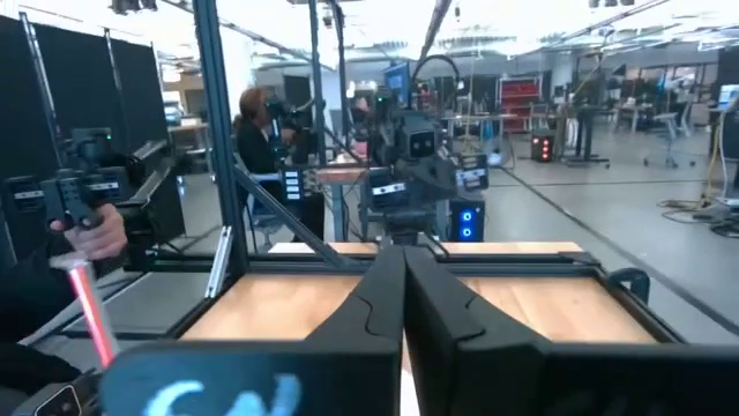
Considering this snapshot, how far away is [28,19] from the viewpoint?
2.151 m

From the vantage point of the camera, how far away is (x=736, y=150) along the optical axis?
10.594 feet

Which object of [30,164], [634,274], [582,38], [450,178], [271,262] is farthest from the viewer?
[582,38]

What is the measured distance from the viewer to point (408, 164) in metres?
0.582

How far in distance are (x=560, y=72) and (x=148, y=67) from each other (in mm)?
4485

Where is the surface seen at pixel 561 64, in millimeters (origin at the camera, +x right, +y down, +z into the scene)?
(2386, -1746, 4580)

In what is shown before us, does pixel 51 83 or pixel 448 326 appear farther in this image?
pixel 51 83

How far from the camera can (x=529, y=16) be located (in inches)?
175.53

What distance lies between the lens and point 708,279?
235.7 centimetres

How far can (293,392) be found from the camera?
35mm

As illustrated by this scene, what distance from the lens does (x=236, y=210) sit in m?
0.805

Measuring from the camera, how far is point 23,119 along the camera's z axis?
208.5 cm

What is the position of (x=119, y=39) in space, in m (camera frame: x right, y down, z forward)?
(-1.838, -1.235, 2.761)

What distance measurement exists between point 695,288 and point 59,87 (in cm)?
406.7

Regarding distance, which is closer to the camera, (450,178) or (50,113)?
(450,178)

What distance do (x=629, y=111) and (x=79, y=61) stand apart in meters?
5.559

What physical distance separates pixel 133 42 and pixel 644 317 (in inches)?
139.82

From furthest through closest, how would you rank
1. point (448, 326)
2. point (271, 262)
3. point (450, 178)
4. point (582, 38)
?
point (582, 38) > point (271, 262) > point (450, 178) > point (448, 326)

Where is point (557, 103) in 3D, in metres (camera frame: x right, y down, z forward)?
(2.376, -1.290, 4.679)

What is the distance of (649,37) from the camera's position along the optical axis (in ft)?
14.325

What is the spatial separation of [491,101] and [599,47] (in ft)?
4.676

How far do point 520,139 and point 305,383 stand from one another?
17.178 feet

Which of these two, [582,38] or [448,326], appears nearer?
[448,326]
